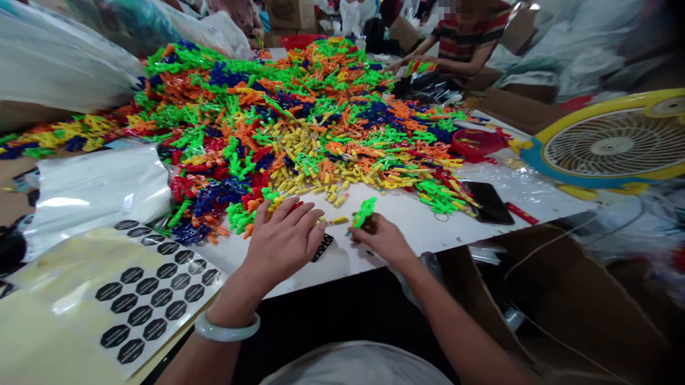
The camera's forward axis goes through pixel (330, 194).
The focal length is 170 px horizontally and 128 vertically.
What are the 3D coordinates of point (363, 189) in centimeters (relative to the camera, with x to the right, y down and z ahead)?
(9.0, -1.7, 46.2)

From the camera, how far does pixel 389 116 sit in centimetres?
57.2

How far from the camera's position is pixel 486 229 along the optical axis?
38.9 cm

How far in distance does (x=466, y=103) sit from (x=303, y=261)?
1039mm

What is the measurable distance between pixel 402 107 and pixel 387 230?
0.590 m

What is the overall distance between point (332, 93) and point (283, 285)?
3.166ft

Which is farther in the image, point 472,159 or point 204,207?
point 472,159

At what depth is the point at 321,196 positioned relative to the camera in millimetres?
443

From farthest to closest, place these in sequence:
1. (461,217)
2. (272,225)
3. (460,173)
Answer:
(460,173), (461,217), (272,225)

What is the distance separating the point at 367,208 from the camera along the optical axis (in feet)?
0.982

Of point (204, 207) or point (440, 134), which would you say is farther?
point (440, 134)

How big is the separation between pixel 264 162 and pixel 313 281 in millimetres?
375

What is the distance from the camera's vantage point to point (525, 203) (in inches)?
16.75

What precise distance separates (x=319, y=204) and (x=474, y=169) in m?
0.473

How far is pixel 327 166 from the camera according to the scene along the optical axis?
0.452 meters

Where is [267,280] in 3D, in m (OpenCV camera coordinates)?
(-0.069, 0.125, 0.184)

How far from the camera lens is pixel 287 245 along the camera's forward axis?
20.7 centimetres

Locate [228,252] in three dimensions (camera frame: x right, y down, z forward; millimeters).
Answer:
(-203, 154, 336)

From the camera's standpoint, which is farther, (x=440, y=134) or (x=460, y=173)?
(x=440, y=134)

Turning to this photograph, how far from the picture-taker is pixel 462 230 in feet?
1.267

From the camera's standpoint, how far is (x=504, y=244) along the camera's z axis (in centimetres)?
76.0

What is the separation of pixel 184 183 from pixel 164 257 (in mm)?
208

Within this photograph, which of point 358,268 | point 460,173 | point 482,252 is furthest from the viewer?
point 482,252
